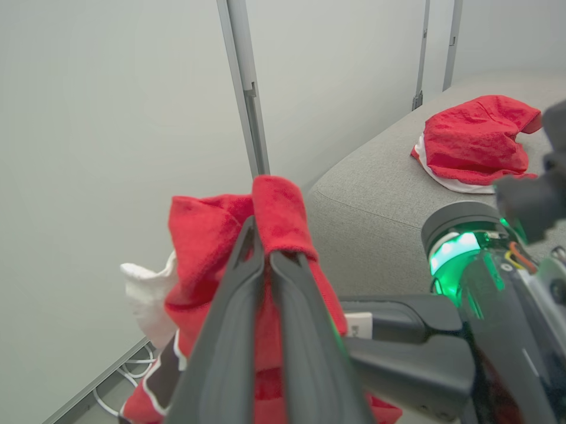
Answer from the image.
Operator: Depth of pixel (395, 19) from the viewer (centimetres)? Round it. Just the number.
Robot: 109
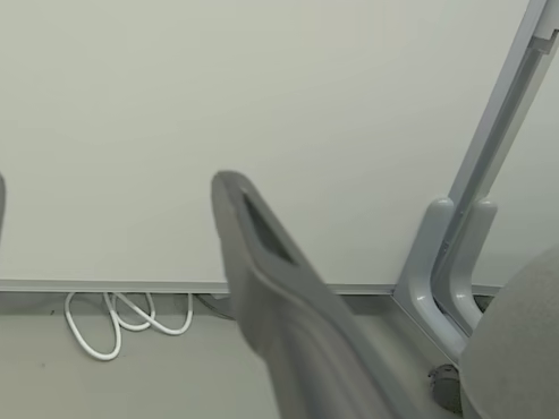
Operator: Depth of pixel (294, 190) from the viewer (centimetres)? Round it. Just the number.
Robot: 80
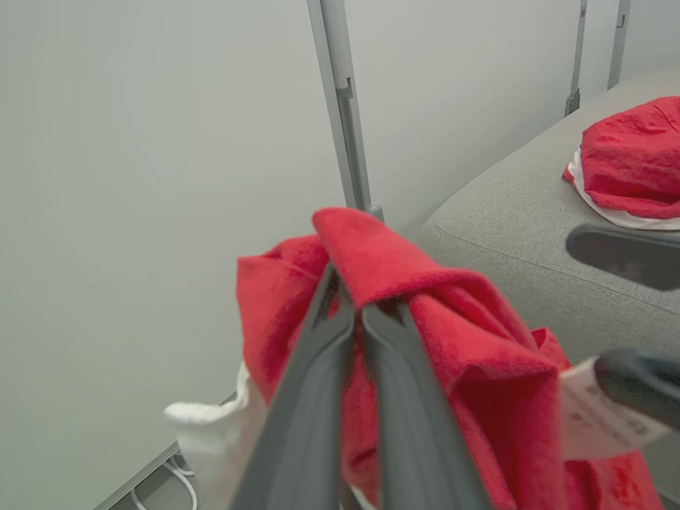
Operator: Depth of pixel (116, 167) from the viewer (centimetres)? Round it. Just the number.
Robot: 47
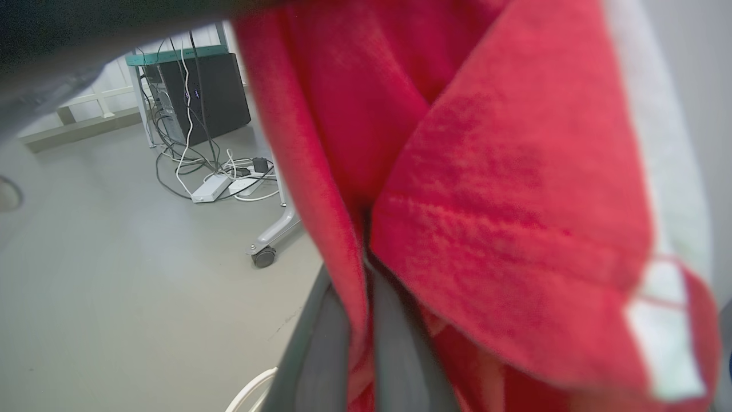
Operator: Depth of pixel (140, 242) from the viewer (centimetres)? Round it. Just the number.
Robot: 90
